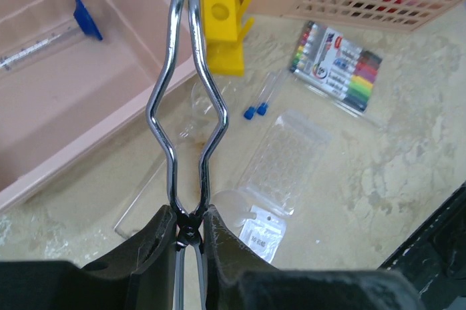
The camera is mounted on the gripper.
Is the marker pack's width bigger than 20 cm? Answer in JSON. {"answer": false}
